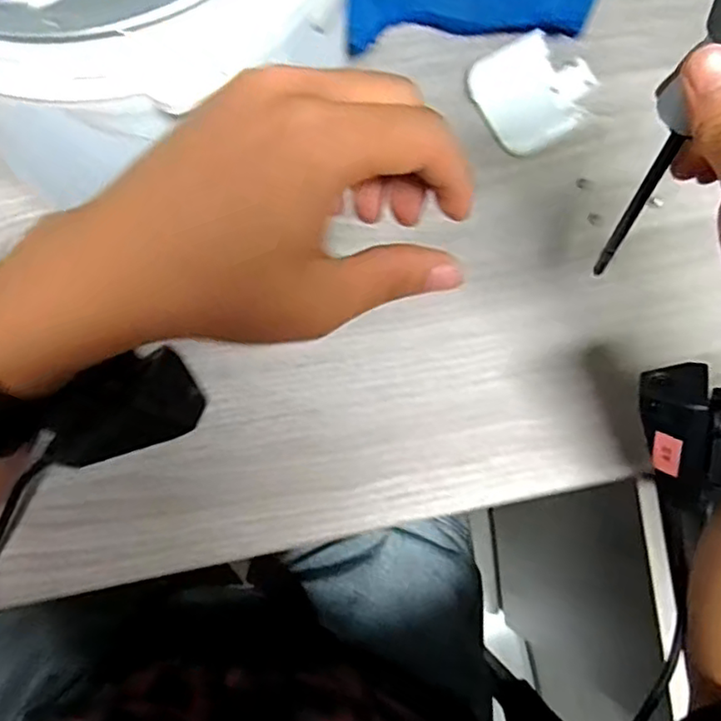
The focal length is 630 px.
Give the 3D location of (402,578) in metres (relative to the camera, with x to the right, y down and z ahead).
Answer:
(0.033, 0.173, 0.498)

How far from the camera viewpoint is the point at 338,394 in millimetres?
374

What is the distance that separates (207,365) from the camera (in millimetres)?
374

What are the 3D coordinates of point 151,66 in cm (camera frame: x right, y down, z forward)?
(-7.5, -10.6, 22.6)

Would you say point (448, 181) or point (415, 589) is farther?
point (415, 589)

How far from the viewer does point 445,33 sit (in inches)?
16.93

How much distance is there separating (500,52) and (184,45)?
0.27m

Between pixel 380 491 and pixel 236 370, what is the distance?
0.11m

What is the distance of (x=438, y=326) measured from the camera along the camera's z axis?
1.287 ft

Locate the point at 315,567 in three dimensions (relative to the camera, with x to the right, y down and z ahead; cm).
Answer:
(-3.9, 17.7, 53.5)

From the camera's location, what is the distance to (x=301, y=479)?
1.198 ft

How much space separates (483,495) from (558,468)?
48 millimetres

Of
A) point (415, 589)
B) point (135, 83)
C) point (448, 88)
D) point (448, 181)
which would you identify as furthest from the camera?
point (415, 589)

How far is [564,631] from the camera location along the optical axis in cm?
96.7

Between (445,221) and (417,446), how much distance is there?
14.7 centimetres

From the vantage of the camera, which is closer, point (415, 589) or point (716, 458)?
point (716, 458)

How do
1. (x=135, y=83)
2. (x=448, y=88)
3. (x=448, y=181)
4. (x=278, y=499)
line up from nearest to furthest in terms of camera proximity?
(x=448, y=181) → (x=135, y=83) → (x=278, y=499) → (x=448, y=88)

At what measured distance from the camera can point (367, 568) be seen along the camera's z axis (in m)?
0.51

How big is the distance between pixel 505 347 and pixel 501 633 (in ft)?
2.60

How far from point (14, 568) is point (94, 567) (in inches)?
1.69

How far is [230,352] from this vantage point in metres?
0.38

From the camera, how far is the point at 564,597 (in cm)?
97.2

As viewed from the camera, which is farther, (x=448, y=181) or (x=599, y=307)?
(x=599, y=307)
